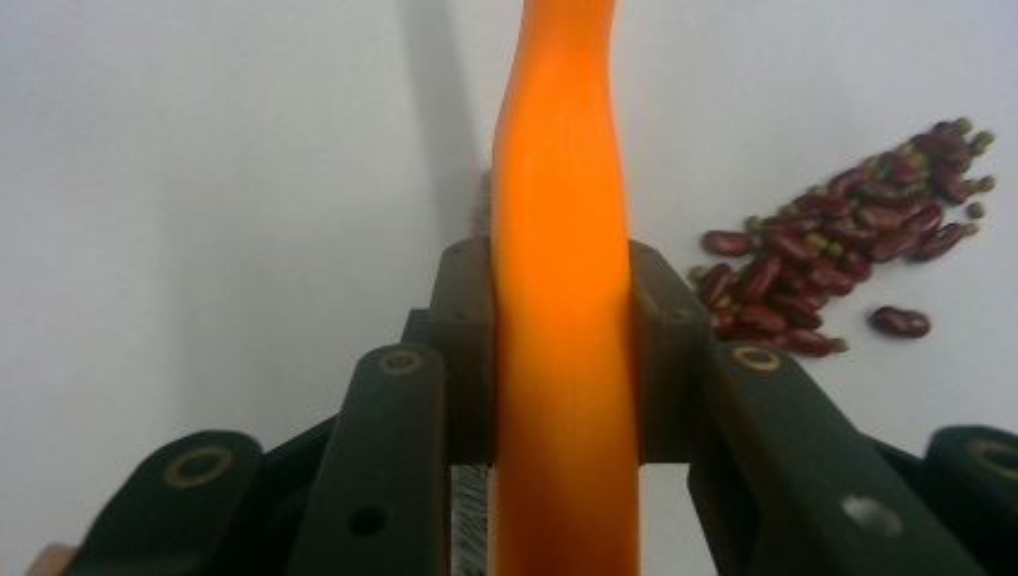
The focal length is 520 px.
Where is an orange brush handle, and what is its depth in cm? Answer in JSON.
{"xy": [567, 459], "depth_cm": 7.8}
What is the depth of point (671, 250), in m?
0.155
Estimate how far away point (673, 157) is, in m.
0.161
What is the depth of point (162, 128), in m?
0.152
